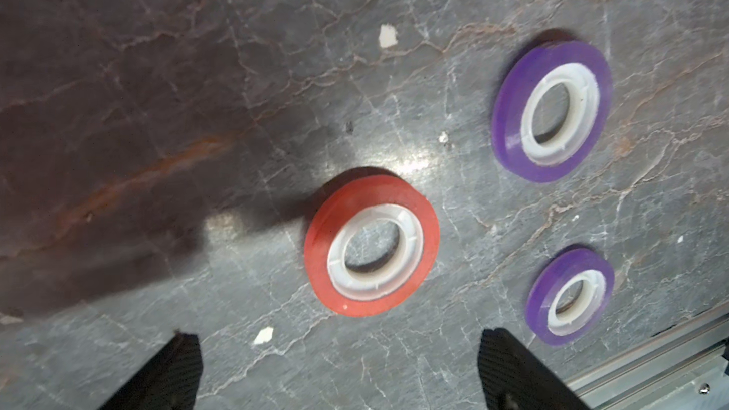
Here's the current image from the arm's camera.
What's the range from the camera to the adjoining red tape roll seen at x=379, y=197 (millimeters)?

I'd say 124 millimetres.

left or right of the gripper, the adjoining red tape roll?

Right for the adjoining red tape roll.

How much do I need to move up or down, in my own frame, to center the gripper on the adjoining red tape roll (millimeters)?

Should be 19 millimetres up.

